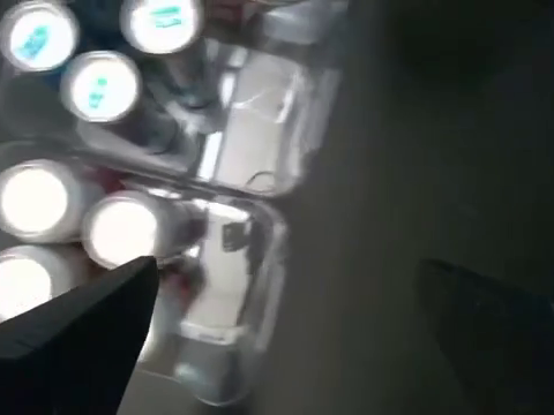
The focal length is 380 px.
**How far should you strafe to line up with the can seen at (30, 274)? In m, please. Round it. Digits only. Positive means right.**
-0.18

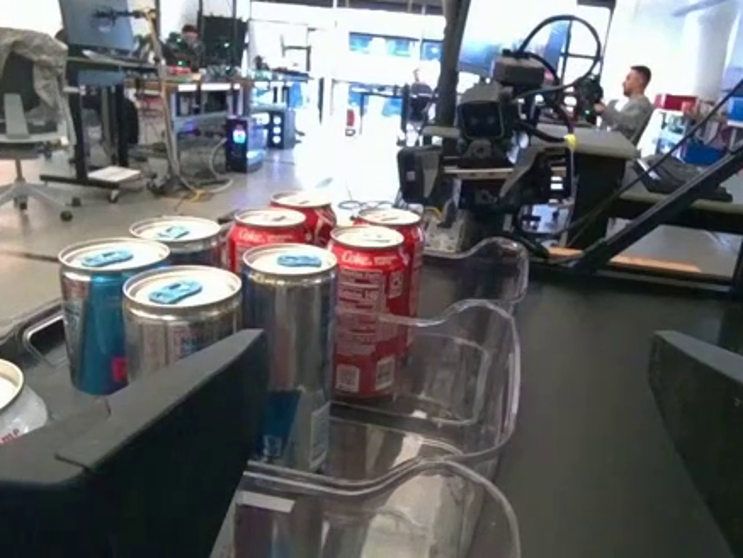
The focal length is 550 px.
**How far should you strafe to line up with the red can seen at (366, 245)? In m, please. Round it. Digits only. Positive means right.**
-0.05

